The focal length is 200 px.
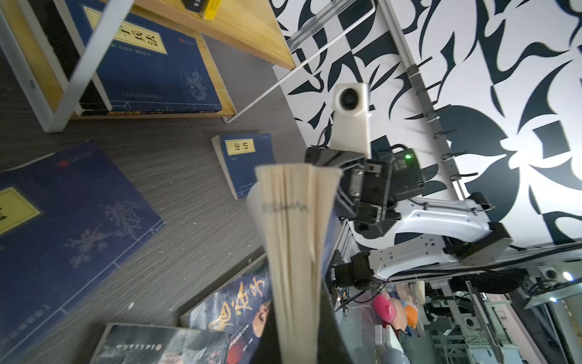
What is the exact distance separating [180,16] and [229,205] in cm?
30.0

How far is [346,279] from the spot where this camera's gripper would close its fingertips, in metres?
0.57

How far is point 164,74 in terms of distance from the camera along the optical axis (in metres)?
0.31

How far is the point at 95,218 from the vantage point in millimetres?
227

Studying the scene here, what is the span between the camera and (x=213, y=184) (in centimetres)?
39.2

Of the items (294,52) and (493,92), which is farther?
(294,52)

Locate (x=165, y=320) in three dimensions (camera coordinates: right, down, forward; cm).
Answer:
(-16.9, 17.4, 25.9)

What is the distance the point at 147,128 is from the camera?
32.1cm

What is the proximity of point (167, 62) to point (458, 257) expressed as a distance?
615mm

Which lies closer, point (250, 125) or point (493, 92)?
point (250, 125)

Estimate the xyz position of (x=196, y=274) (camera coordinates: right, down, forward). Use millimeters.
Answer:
(-155, 143, 309)

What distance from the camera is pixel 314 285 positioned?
6.1 cm

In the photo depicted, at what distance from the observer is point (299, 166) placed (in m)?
0.06

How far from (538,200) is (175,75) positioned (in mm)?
1043

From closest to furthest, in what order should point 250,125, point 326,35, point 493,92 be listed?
1. point 250,125
2. point 493,92
3. point 326,35

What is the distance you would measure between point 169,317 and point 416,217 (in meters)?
0.39

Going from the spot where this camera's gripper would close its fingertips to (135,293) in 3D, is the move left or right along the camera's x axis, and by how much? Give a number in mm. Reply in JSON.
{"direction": "left", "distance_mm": 194}

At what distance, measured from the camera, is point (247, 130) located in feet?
1.78

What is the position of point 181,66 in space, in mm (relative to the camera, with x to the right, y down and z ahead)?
(-195, -168, 340)

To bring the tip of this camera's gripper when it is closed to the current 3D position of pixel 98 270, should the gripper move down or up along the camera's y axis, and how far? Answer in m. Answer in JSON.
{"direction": "down", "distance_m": 0.046}

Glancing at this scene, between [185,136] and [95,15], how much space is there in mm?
176

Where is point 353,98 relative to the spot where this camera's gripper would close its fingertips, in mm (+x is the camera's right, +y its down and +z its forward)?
(59, -126, 122)

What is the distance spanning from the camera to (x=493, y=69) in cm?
62.0

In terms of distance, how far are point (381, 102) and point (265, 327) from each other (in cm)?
82.6

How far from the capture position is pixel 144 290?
251mm

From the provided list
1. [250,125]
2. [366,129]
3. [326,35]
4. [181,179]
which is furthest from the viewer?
[326,35]

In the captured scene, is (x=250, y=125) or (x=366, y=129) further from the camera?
(x=250, y=125)
